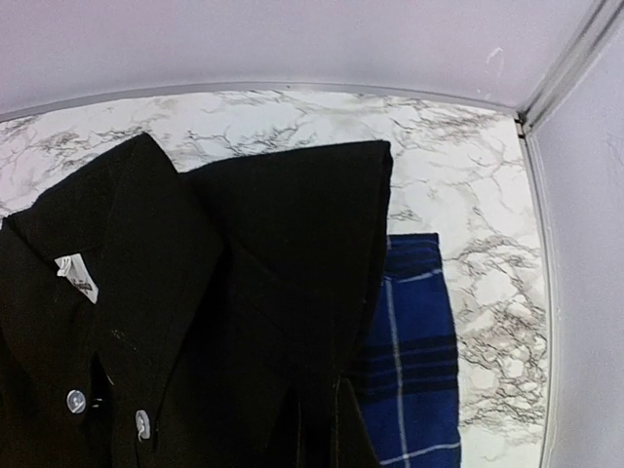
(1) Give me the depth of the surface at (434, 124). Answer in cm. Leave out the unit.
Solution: 41.4
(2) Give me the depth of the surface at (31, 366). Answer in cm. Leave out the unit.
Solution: 11.2
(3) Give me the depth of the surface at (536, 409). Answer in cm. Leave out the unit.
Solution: 28.8
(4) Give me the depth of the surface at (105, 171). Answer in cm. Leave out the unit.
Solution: 13.2
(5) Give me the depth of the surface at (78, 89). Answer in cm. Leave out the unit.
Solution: 45.4
